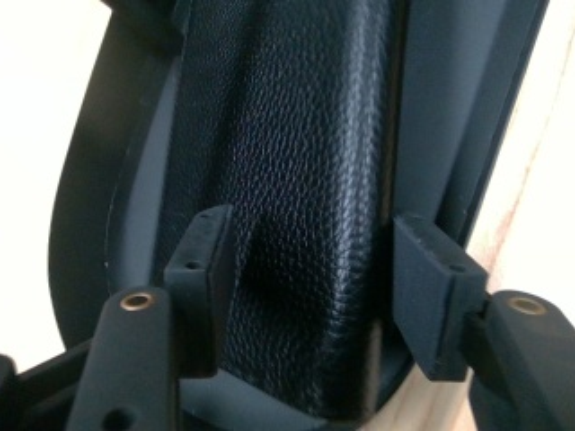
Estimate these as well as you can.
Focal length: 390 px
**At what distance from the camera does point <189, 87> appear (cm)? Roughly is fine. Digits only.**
16

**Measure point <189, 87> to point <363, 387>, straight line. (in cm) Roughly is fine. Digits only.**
13

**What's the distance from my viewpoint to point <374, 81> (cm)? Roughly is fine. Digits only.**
9

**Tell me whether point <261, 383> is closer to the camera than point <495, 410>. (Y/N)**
N

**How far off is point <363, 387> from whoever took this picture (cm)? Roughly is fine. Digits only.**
9

